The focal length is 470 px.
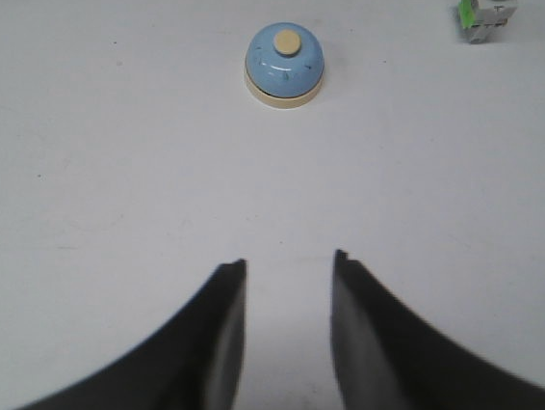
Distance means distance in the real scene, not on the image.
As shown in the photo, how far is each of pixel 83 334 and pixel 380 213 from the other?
21.9 cm

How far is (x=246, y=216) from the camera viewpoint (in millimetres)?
343

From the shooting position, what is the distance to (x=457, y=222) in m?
0.35

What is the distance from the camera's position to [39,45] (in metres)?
0.37

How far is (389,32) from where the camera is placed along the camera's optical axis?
39.3 cm

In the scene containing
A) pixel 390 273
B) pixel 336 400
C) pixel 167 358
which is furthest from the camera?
pixel 390 273

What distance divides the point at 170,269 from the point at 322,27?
0.761 feet

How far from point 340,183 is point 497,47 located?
186 millimetres

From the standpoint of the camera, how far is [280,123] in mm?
366

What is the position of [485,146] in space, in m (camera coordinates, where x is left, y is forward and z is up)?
(-0.167, 0.365, 0.046)

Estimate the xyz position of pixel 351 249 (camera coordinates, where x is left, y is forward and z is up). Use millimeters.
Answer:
(-57, 339, -32)

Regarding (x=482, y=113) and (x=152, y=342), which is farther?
(x=482, y=113)

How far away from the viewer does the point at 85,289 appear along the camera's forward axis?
0.32 m

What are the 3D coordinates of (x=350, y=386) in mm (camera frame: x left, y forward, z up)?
(-16, 99, -37)

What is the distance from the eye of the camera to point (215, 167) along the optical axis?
35.3cm

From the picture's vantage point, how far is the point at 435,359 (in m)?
0.07

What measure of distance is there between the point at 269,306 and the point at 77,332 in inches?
4.92

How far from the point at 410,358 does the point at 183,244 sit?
27.4 cm

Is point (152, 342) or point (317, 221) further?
point (317, 221)

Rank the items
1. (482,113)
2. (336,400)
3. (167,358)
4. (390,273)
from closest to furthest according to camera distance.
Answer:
1. (167,358)
2. (336,400)
3. (390,273)
4. (482,113)

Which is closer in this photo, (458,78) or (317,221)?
(317,221)

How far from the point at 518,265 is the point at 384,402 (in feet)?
1.00

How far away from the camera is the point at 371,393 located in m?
0.09
